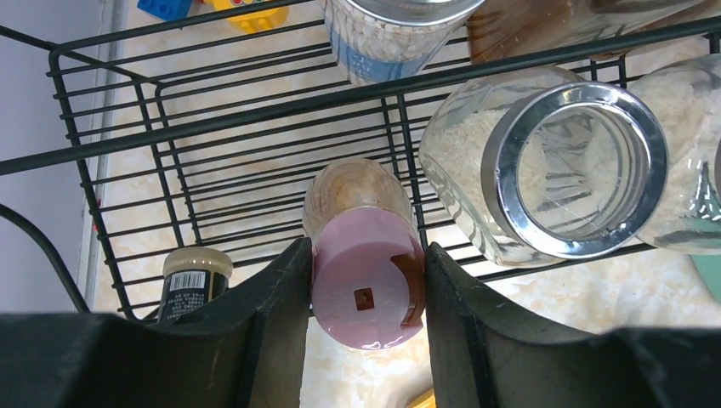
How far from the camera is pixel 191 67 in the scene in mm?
362

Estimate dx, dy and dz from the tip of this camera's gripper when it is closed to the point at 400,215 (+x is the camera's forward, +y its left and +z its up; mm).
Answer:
(1, -14, 15)

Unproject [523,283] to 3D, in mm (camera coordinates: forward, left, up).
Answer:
(405, -174, -88)

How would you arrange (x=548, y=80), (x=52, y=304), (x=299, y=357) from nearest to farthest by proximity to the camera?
(x=299, y=357), (x=548, y=80), (x=52, y=304)

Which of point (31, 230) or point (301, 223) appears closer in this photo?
point (31, 230)

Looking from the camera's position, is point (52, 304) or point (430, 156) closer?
point (430, 156)

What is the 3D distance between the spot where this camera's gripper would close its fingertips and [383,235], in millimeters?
26

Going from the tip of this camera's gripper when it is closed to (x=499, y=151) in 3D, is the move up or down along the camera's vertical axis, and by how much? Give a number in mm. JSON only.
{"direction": "up", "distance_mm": 39}

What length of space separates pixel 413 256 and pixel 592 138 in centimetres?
8.5

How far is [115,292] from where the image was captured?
0.397 metres

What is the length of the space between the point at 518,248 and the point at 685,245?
101 mm

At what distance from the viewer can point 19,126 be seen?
1.045ft

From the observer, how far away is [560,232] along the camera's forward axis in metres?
0.143

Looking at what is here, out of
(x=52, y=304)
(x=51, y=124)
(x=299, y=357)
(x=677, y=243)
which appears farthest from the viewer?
(x=52, y=304)

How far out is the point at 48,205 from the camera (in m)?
0.360

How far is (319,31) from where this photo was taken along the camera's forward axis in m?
0.359

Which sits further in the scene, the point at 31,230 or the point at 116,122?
the point at 116,122

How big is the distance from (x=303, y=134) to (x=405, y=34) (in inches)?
10.36

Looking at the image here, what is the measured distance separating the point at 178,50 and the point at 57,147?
188mm

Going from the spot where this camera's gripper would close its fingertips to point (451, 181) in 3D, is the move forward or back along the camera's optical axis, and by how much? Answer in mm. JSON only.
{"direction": "forward", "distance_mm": 37}

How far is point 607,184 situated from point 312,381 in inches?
14.95

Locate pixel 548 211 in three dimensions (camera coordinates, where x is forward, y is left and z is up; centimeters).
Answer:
(14.1, -7.0, -0.3)

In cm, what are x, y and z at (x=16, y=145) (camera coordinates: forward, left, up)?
(31.8, 30.6, 5.1)

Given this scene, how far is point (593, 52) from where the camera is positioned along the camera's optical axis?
133mm

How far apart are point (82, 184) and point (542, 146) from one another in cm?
27.2

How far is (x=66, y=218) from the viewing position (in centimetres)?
38.2

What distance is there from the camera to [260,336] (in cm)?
7.5
